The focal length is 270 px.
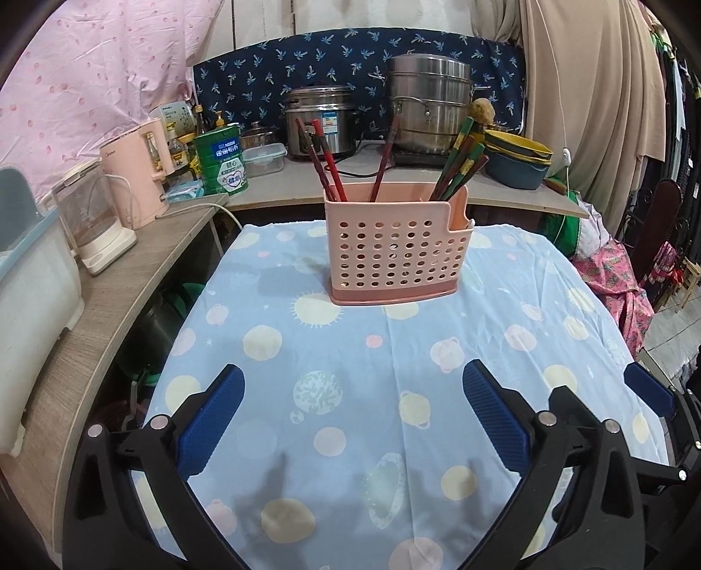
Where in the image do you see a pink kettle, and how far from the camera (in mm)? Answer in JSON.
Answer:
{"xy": [136, 176], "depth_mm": 445}

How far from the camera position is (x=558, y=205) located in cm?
60.4

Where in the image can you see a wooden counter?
[88,329]

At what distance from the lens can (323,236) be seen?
48.7cm

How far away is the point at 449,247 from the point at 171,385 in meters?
0.386

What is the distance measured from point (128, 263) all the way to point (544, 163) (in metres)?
1.071

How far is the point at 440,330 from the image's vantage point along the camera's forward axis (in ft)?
1.053

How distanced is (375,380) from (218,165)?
63.0 centimetres

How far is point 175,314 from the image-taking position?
0.564 metres

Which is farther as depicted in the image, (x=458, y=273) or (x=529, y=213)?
(x=529, y=213)

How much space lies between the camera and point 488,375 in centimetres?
9.3

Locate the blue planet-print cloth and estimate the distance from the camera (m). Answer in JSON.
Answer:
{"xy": [351, 439], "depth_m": 0.224}

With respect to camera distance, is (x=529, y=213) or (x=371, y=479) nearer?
(x=371, y=479)

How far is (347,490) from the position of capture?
0.610 feet

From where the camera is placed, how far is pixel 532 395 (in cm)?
23.7

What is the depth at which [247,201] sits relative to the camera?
61.9cm

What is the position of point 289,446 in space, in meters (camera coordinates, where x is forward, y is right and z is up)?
(0.217, -0.058, -0.153)

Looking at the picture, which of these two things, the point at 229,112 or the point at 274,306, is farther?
the point at 229,112

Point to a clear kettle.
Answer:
(94, 219)

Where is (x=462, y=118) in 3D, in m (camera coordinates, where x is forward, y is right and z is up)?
(0.665, 0.343, 0.512)

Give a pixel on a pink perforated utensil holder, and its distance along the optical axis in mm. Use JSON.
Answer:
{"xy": [397, 246], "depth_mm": 310}

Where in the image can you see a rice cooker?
[325, 118]

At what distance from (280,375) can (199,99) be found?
50.32 inches
